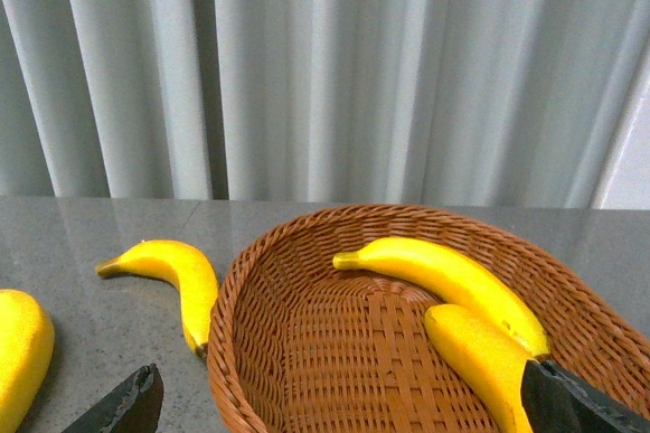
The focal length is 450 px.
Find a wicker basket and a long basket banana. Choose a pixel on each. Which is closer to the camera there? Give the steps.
Wicker basket: pixel (335, 394), depth ~ 29.7 cm
Long basket banana: pixel (432, 265), depth ~ 38.1 cm
Depths: 29.7 < 38.1
Answer: wicker basket
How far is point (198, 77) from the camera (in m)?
0.564
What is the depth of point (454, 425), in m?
0.274
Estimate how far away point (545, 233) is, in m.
0.546
